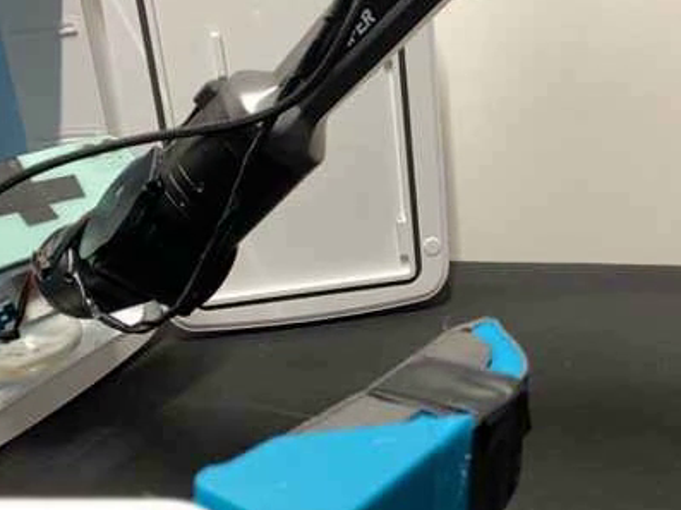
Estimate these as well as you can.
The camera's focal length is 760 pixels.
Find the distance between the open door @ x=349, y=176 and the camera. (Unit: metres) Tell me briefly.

In this image, the depth of the open door @ x=349, y=176 is roughly 0.678 metres.

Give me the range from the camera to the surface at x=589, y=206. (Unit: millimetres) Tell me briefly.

In this image, the depth of the surface at x=589, y=206 is roughly 756 millimetres.

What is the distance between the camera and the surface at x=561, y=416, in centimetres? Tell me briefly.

The distance from the camera to the surface at x=561, y=416 is 49.3 centimetres.

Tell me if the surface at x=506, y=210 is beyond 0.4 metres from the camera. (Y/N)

Y

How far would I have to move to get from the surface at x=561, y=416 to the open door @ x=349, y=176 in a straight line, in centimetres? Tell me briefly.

The Euclidean distance from the surface at x=561, y=416 to the open door @ x=349, y=176 measures 28.9 centimetres.

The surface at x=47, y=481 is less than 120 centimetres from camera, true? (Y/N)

Y

